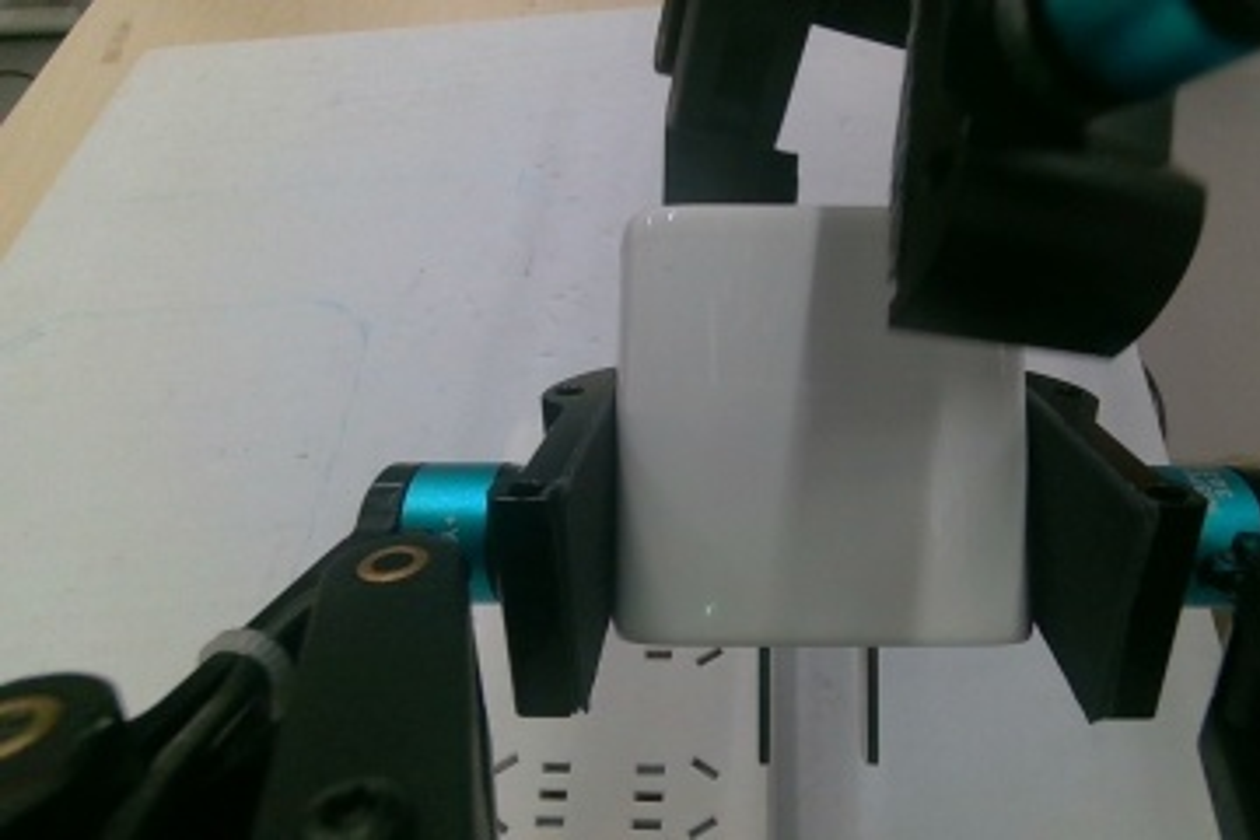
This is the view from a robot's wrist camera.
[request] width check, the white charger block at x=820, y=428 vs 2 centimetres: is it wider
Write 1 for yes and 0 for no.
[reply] 1
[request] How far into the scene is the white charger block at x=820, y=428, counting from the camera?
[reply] 3.6 inches
